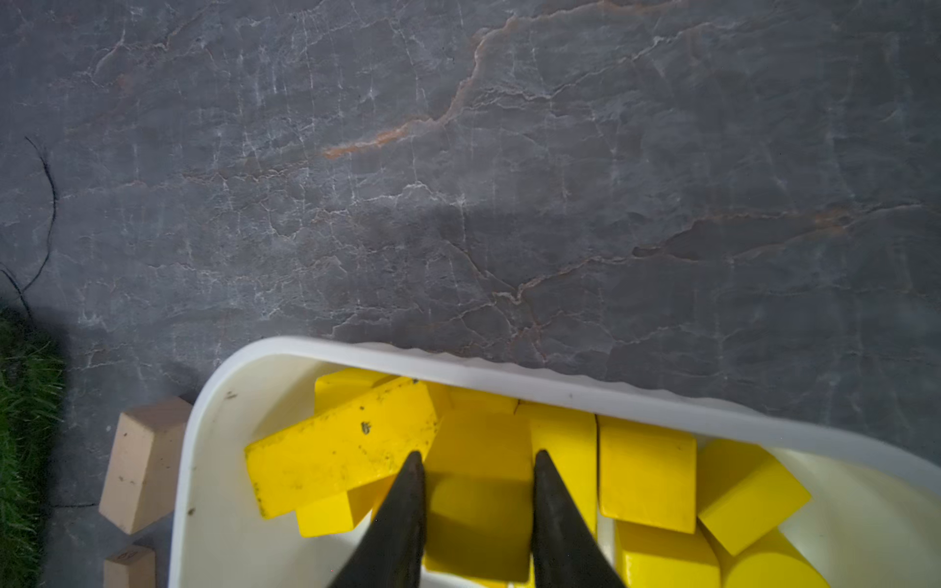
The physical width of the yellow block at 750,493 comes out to 2.9 centimetres.
